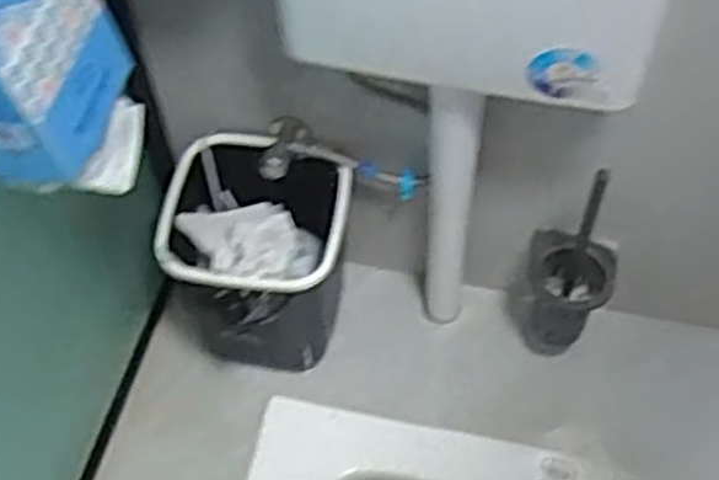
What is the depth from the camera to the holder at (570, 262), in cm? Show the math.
Opposite edges: (605, 168), (539, 355)
Physical span parallel to the image plane ≈ 26.6 cm
Span in pixels = √((605 − 539)² + (355 − 168)²) = 198 px
Focal length ≈ 940 px
Distance = focal length × physical span / span in pixels = 940 × 26.6 / 198 = 126.3 cm
